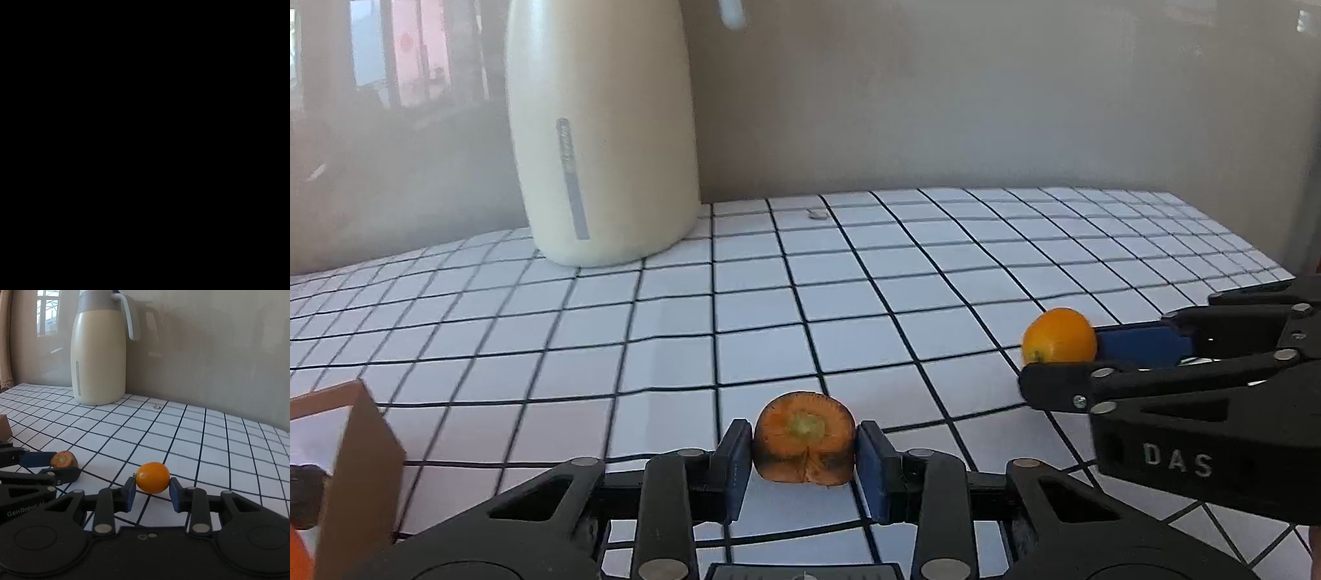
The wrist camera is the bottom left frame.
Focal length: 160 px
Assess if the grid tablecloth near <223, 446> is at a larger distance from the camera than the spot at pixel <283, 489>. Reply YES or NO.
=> YES.
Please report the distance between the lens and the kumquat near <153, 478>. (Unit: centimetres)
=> About 13.8 centimetres.
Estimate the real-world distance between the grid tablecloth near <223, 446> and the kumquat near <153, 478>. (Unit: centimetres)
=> Around 18.0 centimetres.
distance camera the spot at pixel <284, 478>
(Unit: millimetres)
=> Looks like 193 millimetres.
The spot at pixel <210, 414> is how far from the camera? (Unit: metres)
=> Roughly 0.362 metres.
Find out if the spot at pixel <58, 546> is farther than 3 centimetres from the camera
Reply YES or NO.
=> YES.
